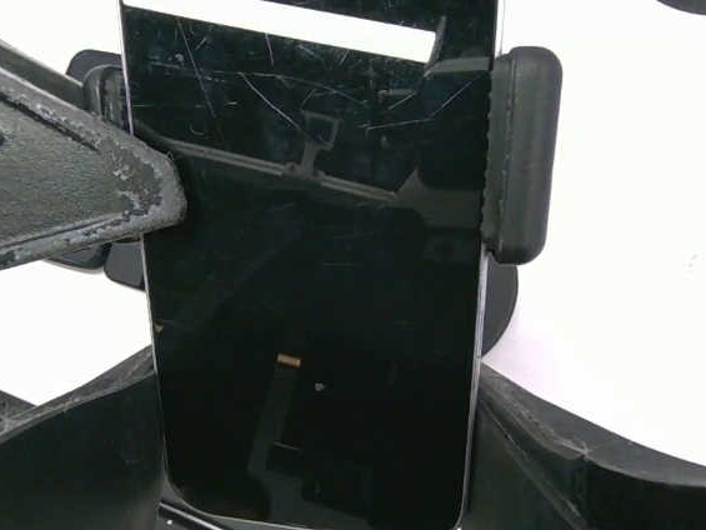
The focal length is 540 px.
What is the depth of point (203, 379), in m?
0.12
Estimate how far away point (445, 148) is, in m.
0.10
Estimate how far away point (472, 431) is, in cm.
12.0
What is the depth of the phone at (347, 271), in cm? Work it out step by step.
Real size ≈ 6.7 cm
Edge pixels: (146, 271), (482, 271)
Size in the image = 482 - 146 = 336 px
Distance = focal length × real size / size in the image = 540 × 6.7 / 336 = 10.8 cm
